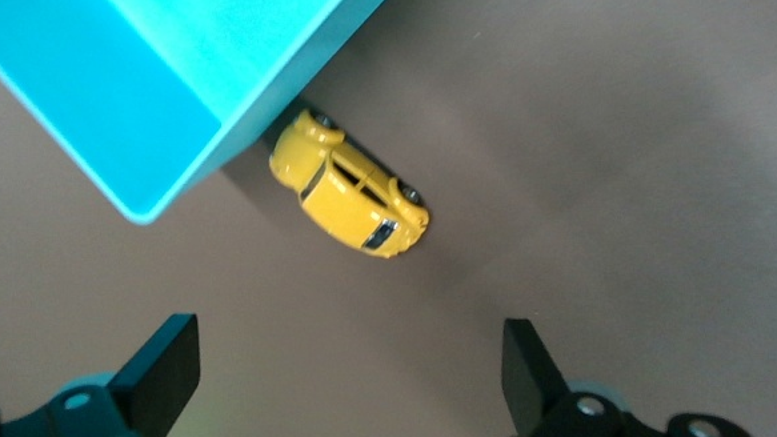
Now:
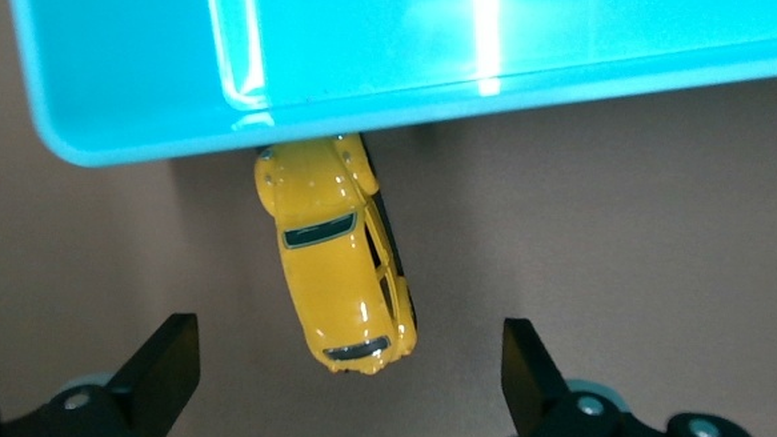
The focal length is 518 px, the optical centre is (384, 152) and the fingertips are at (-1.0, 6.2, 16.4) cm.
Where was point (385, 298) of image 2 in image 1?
[372, 198]
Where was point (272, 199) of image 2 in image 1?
[288, 177]
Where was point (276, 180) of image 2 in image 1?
[285, 167]
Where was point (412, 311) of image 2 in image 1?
[407, 195]
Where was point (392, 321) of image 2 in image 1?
[388, 209]
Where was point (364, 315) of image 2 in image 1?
[372, 213]
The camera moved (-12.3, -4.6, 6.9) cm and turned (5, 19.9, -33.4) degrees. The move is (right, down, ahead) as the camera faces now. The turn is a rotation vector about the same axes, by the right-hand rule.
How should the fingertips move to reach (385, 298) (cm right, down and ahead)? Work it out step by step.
Match in image 1: (372, 198)
Lens distortion: small
Corrected for the turn = (372, 198) rotated by (-5, -19.9, 33.4) degrees = (152, 177)
Shift in x = 152 - 385 = -233 px
Pixels from centre = 152 - 384 = -232 px
Depth = (focal length * move right - pixels from centre * move ahead) / shift = (518 * (-12.3) - (-232) * 6.9) / (-233) = (-6371.4 - (-1600.8)) / (-233) = -4770.6 / (-233) = 20.5 cm
Right of the camera = (x - centre x) * depth / focal length = (385 - 384) * 20.5 / 518 = 0.0 cm
Down from the camera = (y - centre y) * depth / focal length = (298 - 152) * 20.5 / 518 = 5.8 cm
Offset = (right, down, depth) - fingertips = (0.0, 5.8, 20.5) - (-1.0, 6.2, 16.4) = (1.0, -0.4, 4.1) cm
Would the fingertips close on that exact spot? no
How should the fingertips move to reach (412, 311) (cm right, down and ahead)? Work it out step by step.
Match in image 1: (407, 195)
Lens distortion: small
Corrected for the turn = (407, 195) rotated by (-5, -19.9, 33.4) degrees = (188, 195)
Shift in x = 188 - 412 = -224 px
Pixels from centre = 188 - 384 = -196 px
Depth = (focal length * move right - pixels from centre * move ahead) / shift = (518 * (-12.3) - (-196) * 6.9) / (-224) = (-6371.4 - (-1352.4)) / (-224) = -5019 / (-224) = 22.4 cm
Right of the camera = (x - centre x) * depth / focal length = (412 - 384) * 22.4 / 518 = 1.2 cm
Down from the camera = (y - centre y) * depth / focal length = (311 - 152) * 22.4 / 518 = 6.9 cm
Offset = (right, down, depth) - fingertips = (1.2, 6.9, 22.4) - (-1.0, 6.2, 16.4) = (2.2, 0.7, 6.0) cm
Would the fingertips close on that exact spot? no
